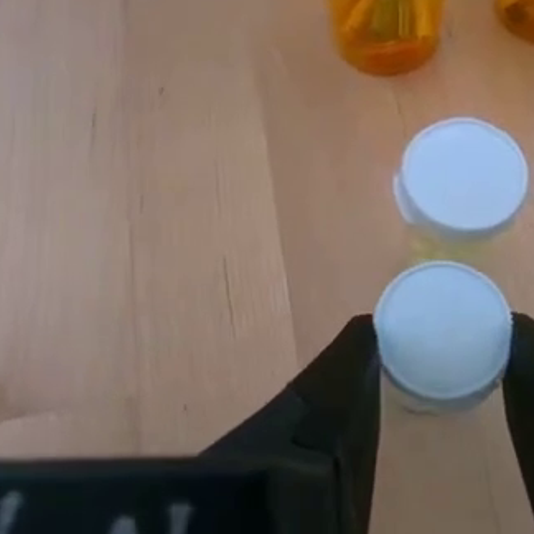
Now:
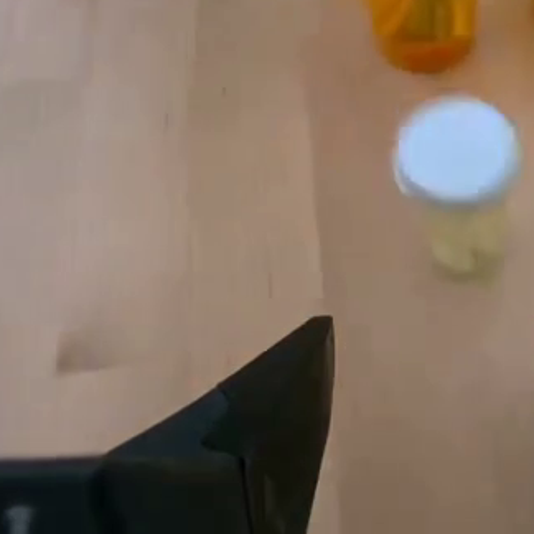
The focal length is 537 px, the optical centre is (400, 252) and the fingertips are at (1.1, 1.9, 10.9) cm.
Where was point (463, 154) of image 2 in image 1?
[474, 182]
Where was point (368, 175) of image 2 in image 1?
[328, 185]
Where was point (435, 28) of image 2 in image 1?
[399, 28]
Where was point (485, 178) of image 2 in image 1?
[501, 209]
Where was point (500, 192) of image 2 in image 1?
[514, 222]
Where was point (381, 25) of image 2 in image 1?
[341, 22]
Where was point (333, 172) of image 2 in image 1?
[290, 181]
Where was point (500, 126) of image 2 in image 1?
[511, 151]
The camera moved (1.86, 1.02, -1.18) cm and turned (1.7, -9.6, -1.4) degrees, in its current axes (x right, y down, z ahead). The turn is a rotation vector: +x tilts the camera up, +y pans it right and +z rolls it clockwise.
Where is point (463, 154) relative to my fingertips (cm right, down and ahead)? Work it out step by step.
Match in image 1: (474, 182)
Lens distortion: small
Without the rotation = (474, 182) rotated by (-1.7, 9.6, 1.4) degrees = (570, 199)
Parallax in x = 570 - 463 = 107 px
Pixels from centre = 570 - 400 = 170 px
Depth = (focal length * move right - pixels from centre * move ahead) / parallax = (537 * 1.86 - 170 * (-1.18)) / 107 = (998.82 - (-200.6)) / 107 = 1199.42 / 107 = 11.2 cm
Right of the camera = (x - centre x) * depth / focal length = (463 - 400) * 11.2 / 537 = 1.3 cm
Down from the camera = (y - centre y) * depth / focal length = (154 - 252) * 11.2 / 537 = -2.0 cm
Offset = (right, down, depth) - fingertips = (1.3, -2.0, 11.2) - (1.1, 1.9, 10.9) = (0.2, -3.9, 0.3) cm
Would closing now pinch that exact spot? no
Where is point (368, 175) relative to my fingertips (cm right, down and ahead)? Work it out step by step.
Match in image 1: (328, 185)
Lens distortion: small
Without the rotation = (328, 185) rotated by (-1.7, 9.6, 1.4) degrees = (420, 201)
Parallax in x = 420 - 368 = 52 px
Pixels from centre = 420 - 400 = 20 px
Depth = (focal length * move right - pixels from centre * move ahead) / parallax = (537 * 1.86 - 20 * (-1.18)) / 52 = (998.82 - (-23.6)) / 52 = 1022.42 / 52 = 19.7 cm
Right of the camera = (x - centre x) * depth / focal length = (368 - 400) * 19.7 / 537 = -1.2 cm
Down from the camera = (y - centre y) * depth / focal length = (175 - 252) * 19.7 / 537 = -2.8 cm
Offset = (right, down, depth) - fingertips = (-1.2, -2.8, 19.7) - (1.1, 1.9, 10.9) = (-2.3, -4.7, 8.8) cm
Would closing now pinch that exact spot? no
